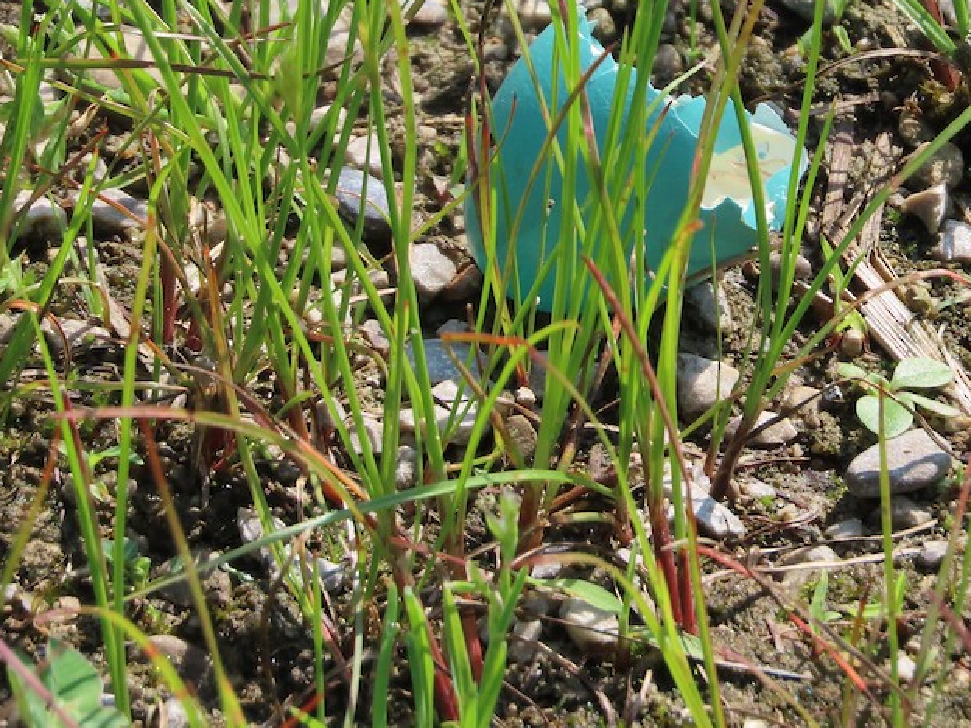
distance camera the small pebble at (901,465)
~0.192 m

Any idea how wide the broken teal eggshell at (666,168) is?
~0.022 m

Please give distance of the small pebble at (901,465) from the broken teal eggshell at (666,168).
~0.029 m

